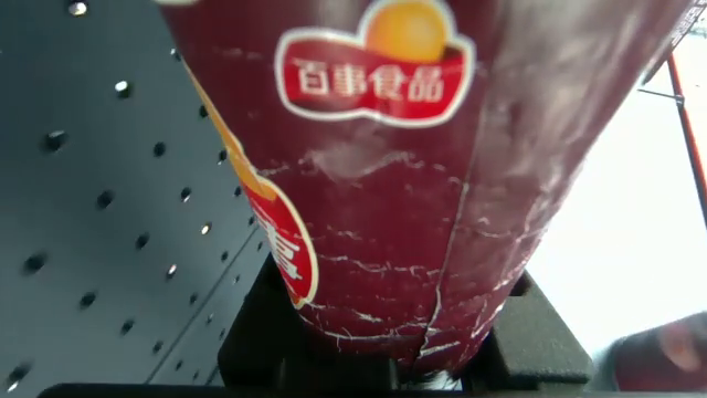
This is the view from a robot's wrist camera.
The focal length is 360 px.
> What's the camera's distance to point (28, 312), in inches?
about 4.0 inches
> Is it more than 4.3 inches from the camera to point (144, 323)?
yes
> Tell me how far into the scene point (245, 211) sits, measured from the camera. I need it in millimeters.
about 193 millimeters
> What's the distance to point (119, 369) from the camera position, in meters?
about 0.140 meters
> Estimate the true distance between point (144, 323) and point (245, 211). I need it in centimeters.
about 7.0 centimeters
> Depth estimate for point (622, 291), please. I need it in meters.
about 0.248 meters
